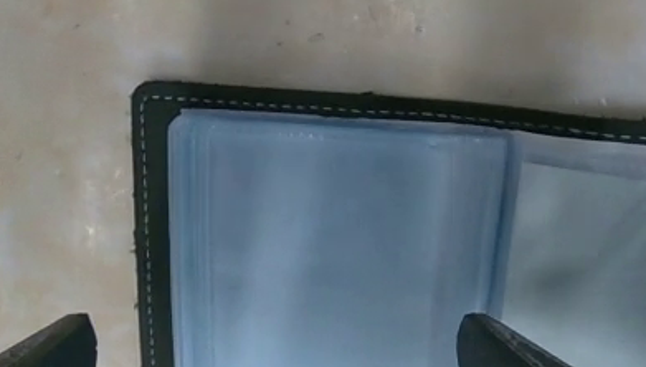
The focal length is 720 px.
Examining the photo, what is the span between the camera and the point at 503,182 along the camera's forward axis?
145 millimetres

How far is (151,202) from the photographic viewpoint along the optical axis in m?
0.166

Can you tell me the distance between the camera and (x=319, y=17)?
0.153 m

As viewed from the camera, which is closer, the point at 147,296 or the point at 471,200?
the point at 471,200

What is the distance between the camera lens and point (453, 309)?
15.3cm

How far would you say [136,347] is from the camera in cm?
18.4

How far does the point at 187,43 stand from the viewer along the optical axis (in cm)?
16.0

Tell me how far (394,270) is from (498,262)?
0.071ft

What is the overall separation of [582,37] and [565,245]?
4.1cm

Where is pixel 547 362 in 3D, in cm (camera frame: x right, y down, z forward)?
(3.6, 2.9, 11.4)

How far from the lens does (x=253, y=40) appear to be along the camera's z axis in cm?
15.7

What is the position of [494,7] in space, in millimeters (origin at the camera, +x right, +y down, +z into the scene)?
(34, -35, 146)

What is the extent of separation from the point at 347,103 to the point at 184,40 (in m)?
0.039

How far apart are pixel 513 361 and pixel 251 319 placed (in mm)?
68

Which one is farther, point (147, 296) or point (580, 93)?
point (147, 296)

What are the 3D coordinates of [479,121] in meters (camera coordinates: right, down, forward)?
(0.032, -0.013, 0.149)

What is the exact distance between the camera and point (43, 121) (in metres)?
0.172

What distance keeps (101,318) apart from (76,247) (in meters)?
0.020

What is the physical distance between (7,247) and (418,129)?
112mm

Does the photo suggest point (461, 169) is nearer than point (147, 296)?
Yes

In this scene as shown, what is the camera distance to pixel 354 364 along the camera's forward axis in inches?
6.33
